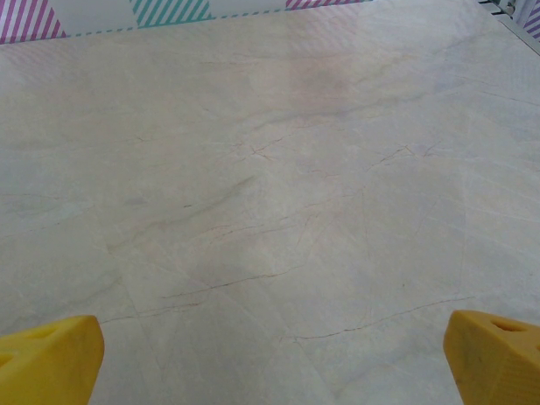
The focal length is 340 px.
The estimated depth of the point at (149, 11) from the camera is 0.393 m.
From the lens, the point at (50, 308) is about 0.172 m away.
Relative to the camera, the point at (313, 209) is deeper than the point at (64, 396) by 0.121 m.
